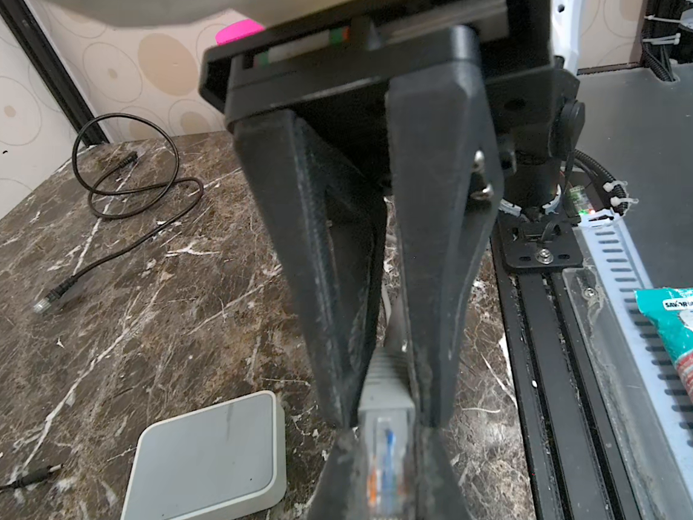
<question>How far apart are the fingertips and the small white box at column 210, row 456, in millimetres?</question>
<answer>249</answer>
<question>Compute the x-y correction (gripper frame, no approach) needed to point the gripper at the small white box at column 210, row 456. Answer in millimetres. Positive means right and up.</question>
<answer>[-119, -179]</answer>
